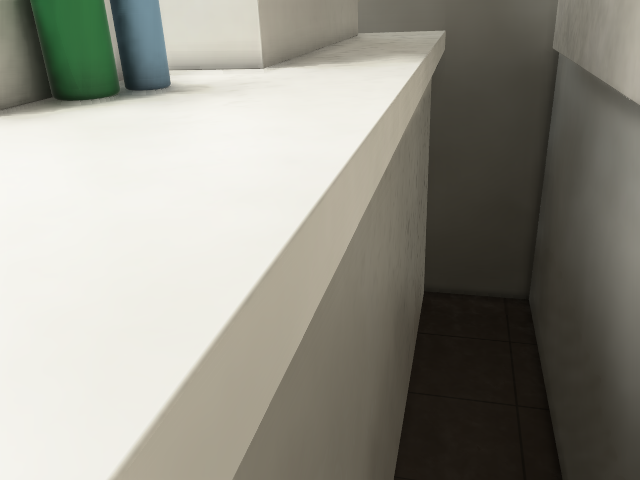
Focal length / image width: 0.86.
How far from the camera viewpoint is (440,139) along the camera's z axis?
1795 millimetres

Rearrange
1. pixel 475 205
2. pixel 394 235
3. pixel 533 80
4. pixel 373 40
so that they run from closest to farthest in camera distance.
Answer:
pixel 394 235 < pixel 373 40 < pixel 533 80 < pixel 475 205

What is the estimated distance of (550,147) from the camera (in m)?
1.667

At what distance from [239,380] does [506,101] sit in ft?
5.612

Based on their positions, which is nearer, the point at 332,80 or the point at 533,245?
the point at 332,80

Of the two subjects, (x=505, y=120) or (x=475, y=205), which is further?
(x=475, y=205)

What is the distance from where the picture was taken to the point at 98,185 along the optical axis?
0.960ft

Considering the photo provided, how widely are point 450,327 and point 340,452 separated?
1.306 meters

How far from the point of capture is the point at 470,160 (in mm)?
1798

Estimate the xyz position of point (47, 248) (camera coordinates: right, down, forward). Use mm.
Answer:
(-107, 3, 217)

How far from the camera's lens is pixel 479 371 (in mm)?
1584

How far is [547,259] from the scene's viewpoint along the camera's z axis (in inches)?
62.89

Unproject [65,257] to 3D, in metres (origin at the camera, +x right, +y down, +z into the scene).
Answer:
(-0.096, 0.007, 0.208)

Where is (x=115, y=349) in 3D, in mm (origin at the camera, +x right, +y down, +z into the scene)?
(-56, 30, 150)

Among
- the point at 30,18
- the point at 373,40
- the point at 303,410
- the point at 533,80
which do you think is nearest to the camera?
the point at 303,410

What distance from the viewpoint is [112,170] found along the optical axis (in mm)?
319

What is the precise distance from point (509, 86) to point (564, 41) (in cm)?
44.6

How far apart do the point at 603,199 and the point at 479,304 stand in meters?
0.959

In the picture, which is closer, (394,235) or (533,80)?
(394,235)

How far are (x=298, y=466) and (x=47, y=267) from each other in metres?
0.267

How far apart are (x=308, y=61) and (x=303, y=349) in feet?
1.925

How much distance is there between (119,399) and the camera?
0.130 meters

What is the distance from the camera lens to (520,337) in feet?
5.680
